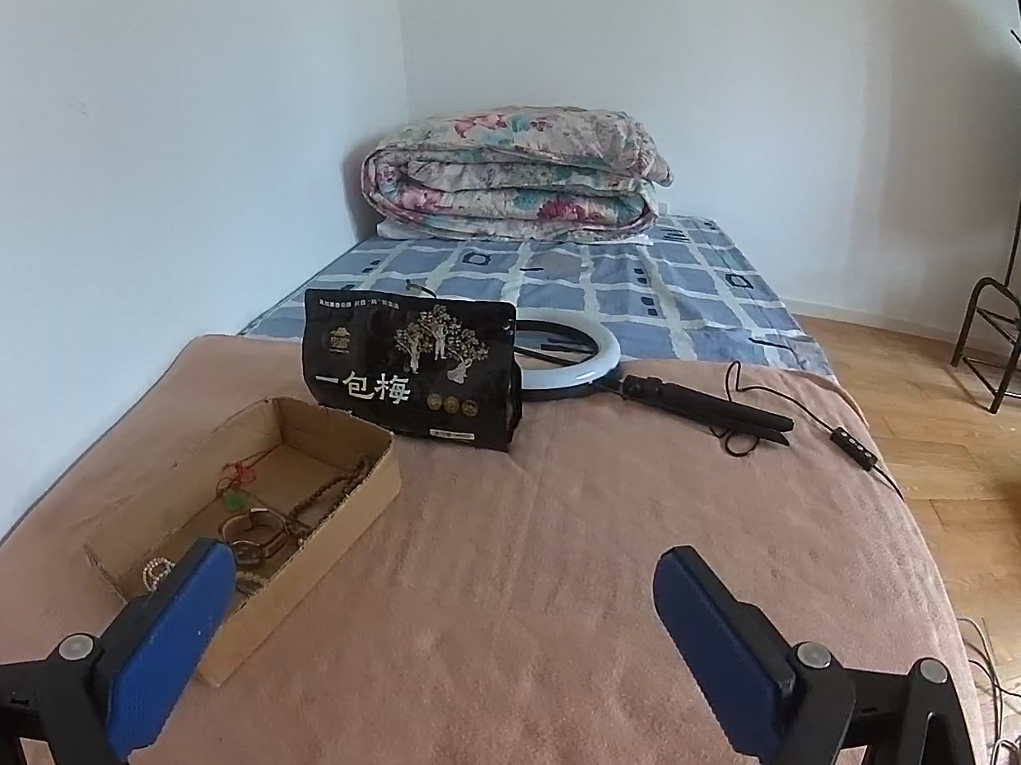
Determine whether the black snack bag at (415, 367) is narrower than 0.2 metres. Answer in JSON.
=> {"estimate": true}
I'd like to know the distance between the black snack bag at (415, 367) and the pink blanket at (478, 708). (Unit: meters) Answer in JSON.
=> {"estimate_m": 0.334}
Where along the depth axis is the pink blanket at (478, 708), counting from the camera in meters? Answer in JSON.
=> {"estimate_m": 0.287}
